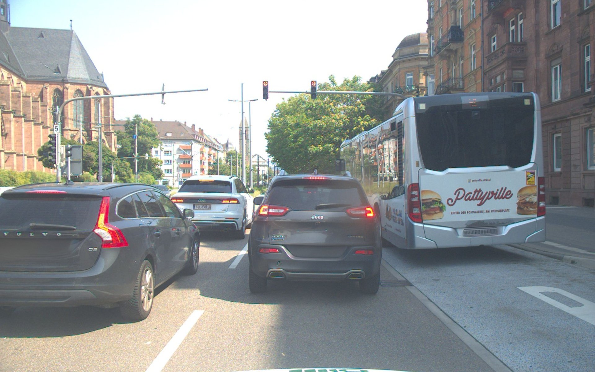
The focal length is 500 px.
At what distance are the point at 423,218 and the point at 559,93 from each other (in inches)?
824

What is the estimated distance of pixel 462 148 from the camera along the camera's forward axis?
344 inches

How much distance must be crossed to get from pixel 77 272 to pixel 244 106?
134 feet

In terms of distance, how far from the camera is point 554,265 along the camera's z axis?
858 centimetres

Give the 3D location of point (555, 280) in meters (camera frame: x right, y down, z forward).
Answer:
(3.77, 1.38, 7.44)

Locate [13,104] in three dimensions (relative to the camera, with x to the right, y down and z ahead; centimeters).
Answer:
(-4473, -1162, 7757)

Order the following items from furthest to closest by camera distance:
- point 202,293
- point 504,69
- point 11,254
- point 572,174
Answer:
point 504,69 > point 572,174 > point 202,293 > point 11,254

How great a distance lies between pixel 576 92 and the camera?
939 inches

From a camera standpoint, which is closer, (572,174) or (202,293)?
(202,293)

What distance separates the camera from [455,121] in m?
8.79

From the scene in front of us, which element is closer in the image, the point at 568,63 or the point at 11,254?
the point at 11,254

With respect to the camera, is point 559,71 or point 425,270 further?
point 559,71

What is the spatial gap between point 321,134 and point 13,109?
1901 inches

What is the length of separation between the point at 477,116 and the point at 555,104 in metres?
19.8

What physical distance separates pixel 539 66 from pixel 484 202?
2192 centimetres

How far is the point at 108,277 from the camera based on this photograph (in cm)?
496

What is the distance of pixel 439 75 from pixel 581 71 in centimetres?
2278

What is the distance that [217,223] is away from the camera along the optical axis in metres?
12.7

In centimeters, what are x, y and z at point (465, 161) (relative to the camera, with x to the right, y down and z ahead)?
(284, -36, 872)

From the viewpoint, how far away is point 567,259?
8964mm

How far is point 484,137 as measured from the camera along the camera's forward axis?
883 cm

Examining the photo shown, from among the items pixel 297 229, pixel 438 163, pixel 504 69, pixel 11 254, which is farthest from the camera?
pixel 504 69

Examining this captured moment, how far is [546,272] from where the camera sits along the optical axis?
8055 millimetres
